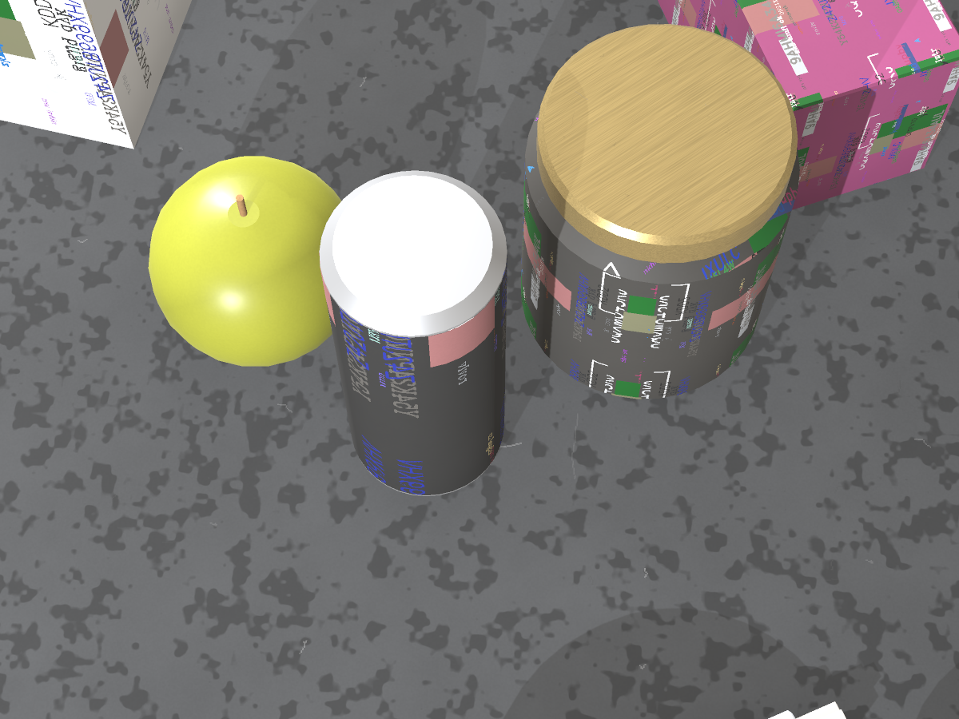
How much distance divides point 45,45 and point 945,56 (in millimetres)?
307

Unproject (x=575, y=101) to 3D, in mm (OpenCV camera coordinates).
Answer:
(29, -79, 543)

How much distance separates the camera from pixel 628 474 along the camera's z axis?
2.010ft

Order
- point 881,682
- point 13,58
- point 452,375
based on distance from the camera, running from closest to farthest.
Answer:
1. point 452,375
2. point 881,682
3. point 13,58

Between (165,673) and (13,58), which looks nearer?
(165,673)

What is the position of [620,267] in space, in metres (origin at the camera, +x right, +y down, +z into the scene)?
(0.043, -0.028, 0.539)

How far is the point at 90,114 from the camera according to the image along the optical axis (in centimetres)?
65.2

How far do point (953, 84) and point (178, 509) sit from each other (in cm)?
30.3

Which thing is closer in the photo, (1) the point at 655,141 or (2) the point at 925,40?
(1) the point at 655,141

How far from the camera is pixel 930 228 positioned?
653mm

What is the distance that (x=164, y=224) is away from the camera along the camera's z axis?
1.941 ft

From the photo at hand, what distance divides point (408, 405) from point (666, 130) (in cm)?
11.4

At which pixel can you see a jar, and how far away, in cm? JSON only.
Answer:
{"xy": [654, 208], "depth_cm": 52.7}

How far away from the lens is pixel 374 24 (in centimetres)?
69.2

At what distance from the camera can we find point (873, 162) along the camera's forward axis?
0.643 meters

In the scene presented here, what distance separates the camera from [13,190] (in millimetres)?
662

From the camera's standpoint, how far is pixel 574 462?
0.615 meters

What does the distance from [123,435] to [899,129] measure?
0.960 ft
